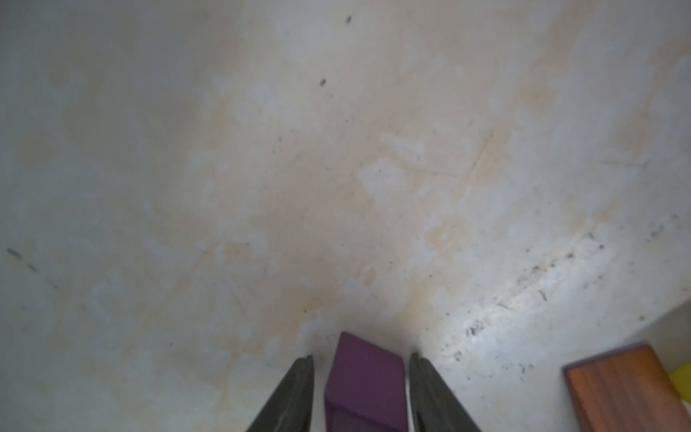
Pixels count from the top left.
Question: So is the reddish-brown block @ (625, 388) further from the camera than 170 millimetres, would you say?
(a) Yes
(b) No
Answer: b

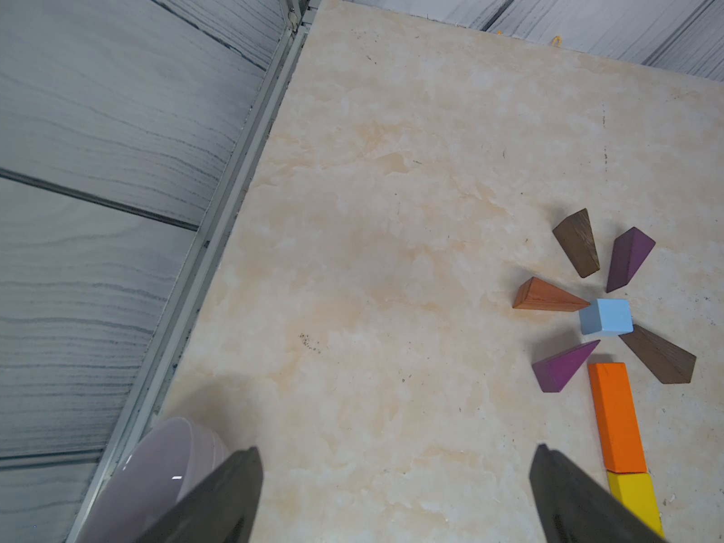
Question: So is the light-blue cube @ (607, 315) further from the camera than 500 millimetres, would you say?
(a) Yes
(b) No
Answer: b

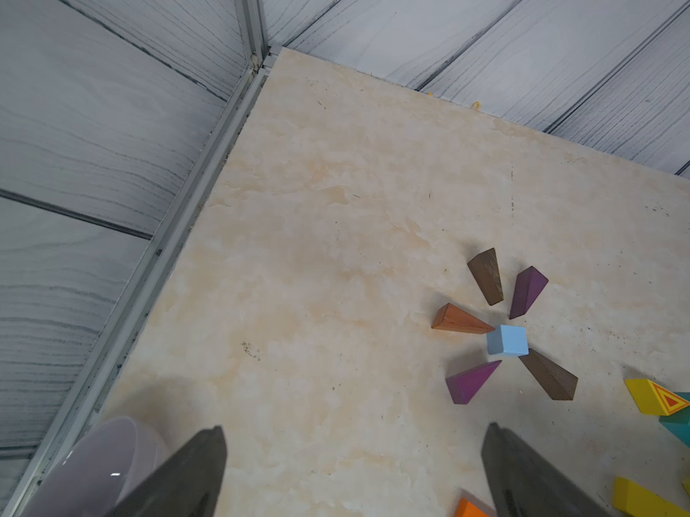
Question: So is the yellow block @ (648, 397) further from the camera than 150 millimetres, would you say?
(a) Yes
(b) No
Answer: a

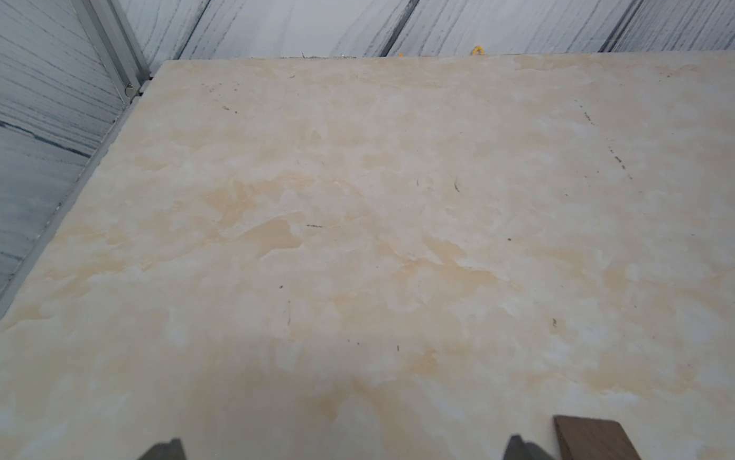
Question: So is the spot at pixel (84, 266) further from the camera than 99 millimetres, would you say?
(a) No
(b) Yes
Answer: b

